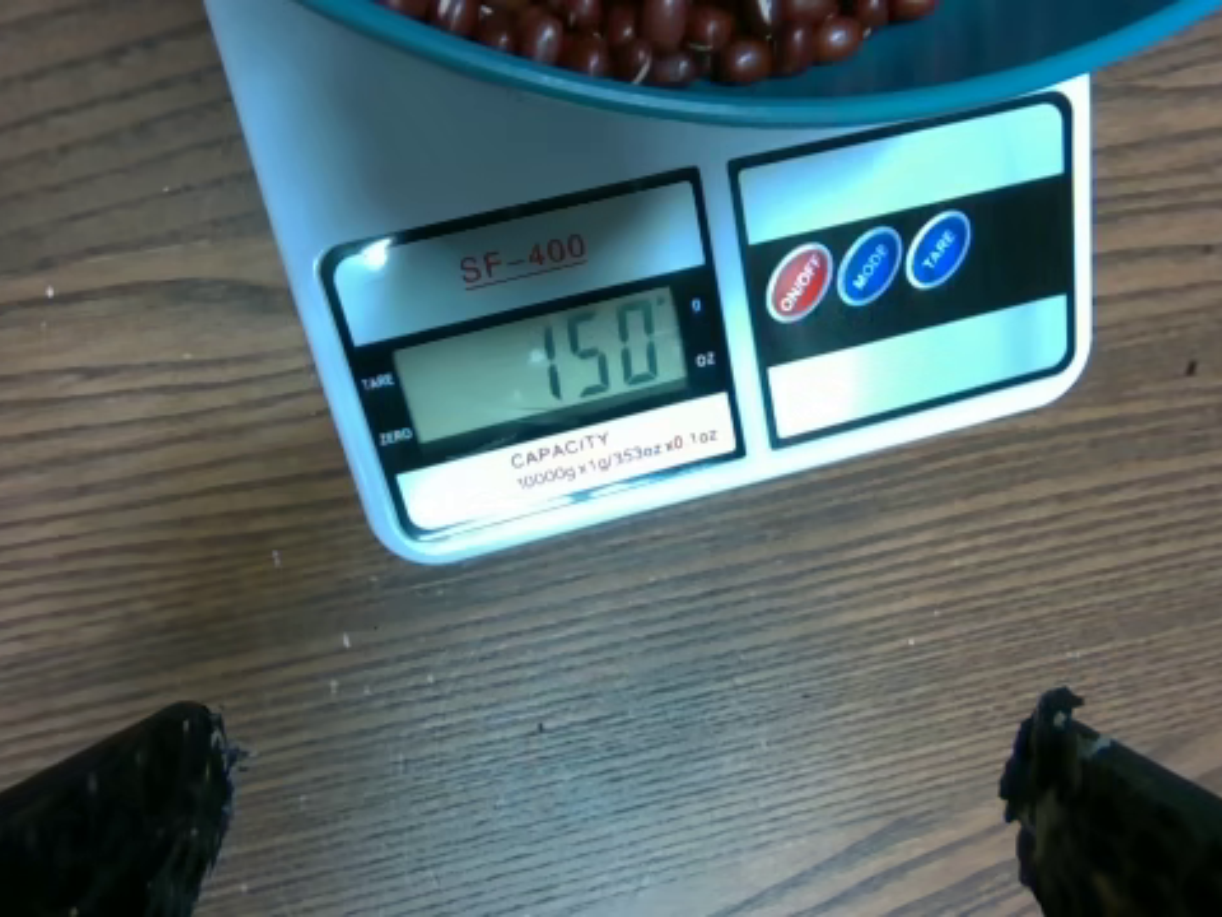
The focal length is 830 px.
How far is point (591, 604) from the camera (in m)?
0.183
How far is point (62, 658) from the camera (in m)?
0.168
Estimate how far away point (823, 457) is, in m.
0.170
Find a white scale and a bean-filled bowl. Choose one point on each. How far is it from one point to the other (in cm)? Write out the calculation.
White scale: at (642, 309), depth ≈ 15.4 cm
Bean-filled bowl: at (721, 62), depth ≈ 11.6 cm
Difference in the image plane ≈ 3.0 cm
Depth difference = 15.4 - 11.6 = 3.8 cm
Straight-line distance = sqrt(difference in the image plane^2 + depth difference^2) = sqrt(3.0^2 + 3.8^2) = 4.8 cm
